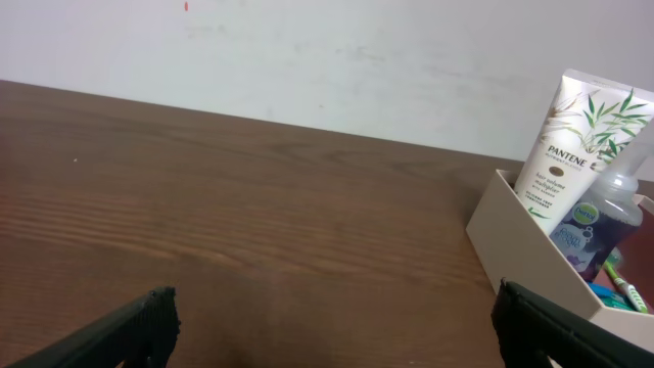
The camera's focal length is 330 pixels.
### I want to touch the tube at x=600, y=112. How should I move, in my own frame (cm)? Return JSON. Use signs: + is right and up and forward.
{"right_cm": 23.3, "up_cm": 0.4, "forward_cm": 21.0}

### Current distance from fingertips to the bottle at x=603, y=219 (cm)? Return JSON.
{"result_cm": 36.6}

